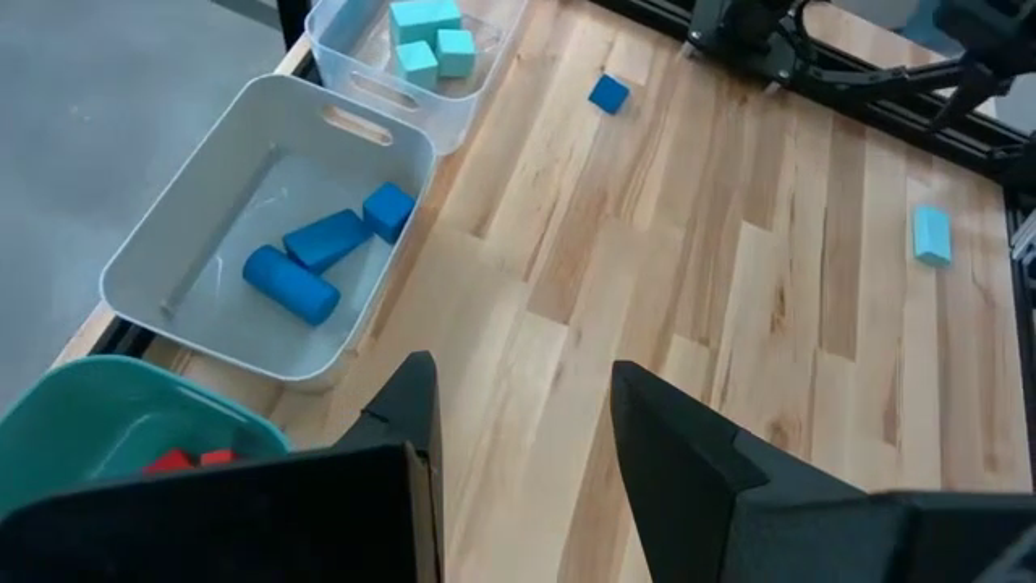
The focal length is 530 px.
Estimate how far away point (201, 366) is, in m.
0.357
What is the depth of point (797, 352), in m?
0.465
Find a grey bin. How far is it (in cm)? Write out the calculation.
Position in the image: (196, 219)
Endpoints: (209, 356), (328, 91)
Span in pixels = √((328 - 209)² + (356 - 91)²) = 290 px
Real span ≈ 20.2 cm
Distance from the camera = focal length · real span / span in pixels = 530 · 20.2 / 290 = 36.9 cm
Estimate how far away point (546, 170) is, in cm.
47.9
